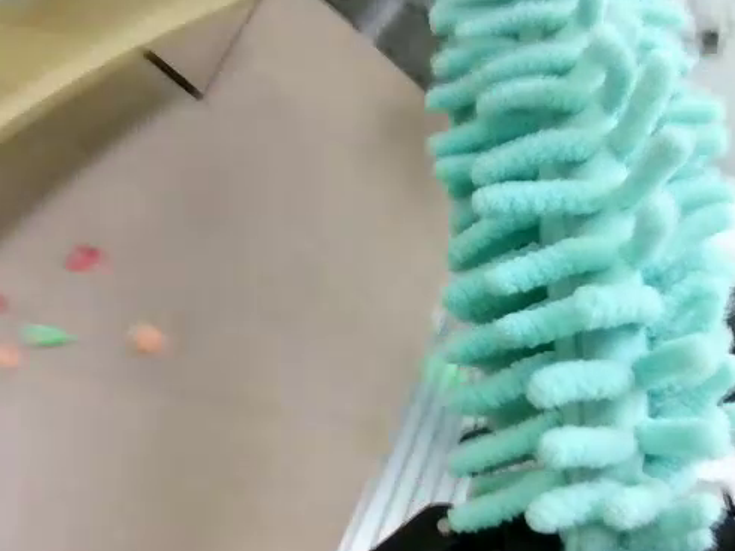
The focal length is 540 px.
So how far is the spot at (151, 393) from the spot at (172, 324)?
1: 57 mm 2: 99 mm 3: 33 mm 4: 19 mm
1
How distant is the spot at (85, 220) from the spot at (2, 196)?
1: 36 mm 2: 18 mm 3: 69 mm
3
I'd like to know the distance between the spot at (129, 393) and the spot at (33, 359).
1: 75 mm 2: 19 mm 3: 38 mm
1
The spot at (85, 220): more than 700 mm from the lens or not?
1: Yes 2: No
2
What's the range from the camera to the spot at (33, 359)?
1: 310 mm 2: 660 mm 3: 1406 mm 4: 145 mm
1
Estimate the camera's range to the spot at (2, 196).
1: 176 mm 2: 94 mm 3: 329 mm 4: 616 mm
3
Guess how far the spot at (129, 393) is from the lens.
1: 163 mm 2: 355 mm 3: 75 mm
2
